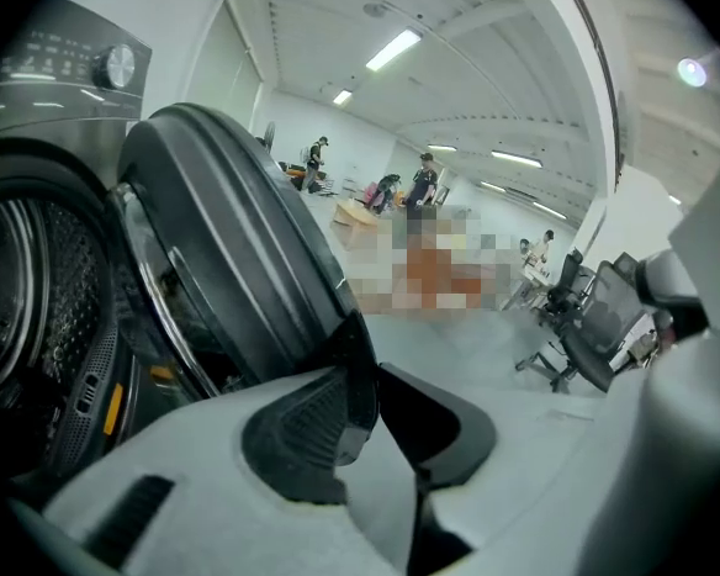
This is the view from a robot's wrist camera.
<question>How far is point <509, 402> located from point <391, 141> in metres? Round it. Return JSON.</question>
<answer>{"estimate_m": 6.8}</answer>
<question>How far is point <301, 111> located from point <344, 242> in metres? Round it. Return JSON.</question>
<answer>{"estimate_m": 4.5}</answer>
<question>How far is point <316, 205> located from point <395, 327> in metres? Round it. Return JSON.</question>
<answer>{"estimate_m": 3.7}</answer>
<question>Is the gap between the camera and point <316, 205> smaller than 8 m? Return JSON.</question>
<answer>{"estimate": true}</answer>
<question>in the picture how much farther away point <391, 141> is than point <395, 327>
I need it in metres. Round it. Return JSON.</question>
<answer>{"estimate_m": 3.9}</answer>
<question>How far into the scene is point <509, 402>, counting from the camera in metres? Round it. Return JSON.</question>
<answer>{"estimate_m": 0.8}</answer>
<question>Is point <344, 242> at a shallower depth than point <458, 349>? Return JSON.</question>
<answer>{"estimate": false}</answer>
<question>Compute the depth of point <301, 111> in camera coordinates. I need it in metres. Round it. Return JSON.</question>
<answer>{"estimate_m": 3.7}</answer>
